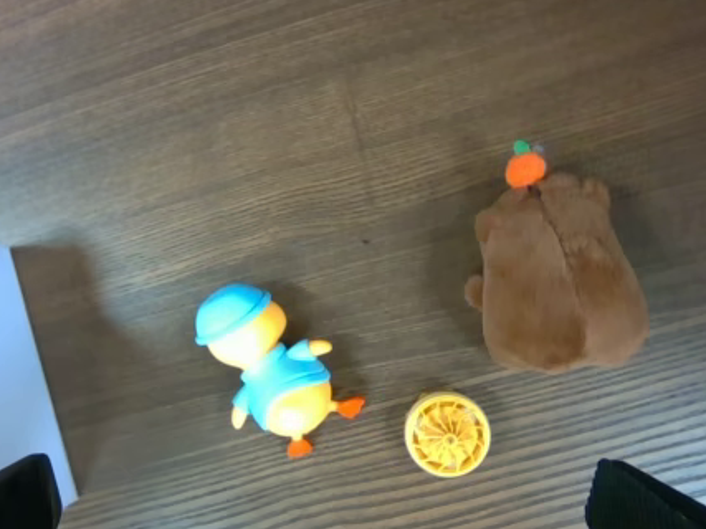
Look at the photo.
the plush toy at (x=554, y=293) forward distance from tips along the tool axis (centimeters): 17
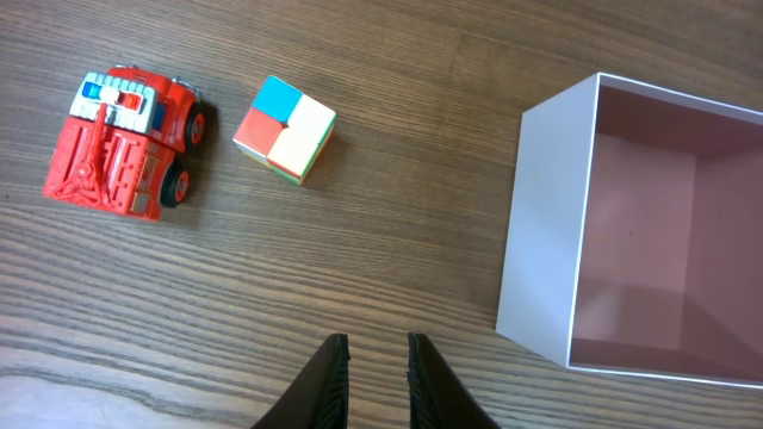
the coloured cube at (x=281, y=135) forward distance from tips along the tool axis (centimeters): 17
